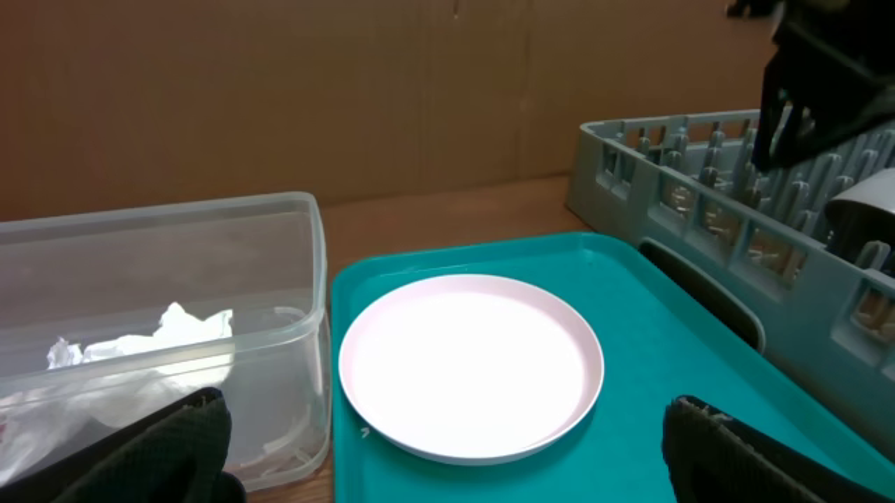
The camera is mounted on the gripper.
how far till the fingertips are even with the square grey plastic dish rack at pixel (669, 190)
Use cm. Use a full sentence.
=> Depth-wise, along the approach, the square grey plastic dish rack lies in front of the fingers by 33.8 centimeters.
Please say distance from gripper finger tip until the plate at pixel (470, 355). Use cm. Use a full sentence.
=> From the fingertips, the distance to the plate comes to 25.3 centimeters.
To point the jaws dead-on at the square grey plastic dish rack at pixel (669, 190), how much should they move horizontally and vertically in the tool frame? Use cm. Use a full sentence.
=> The gripper should go 20.7 centimeters to the right and 6.2 centimeters down.
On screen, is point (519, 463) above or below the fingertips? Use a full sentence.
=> Point (519, 463) appears below the fingertips in the 2D image.
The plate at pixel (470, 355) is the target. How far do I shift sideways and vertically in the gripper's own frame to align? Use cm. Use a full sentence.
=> Move the gripper 1.7 centimeters to the right and 14.9 centimeters down.
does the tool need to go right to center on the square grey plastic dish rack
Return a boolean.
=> true
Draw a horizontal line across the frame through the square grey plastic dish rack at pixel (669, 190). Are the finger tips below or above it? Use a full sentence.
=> The finger tips appear below the square grey plastic dish rack at pixel (669, 190) in the frame.
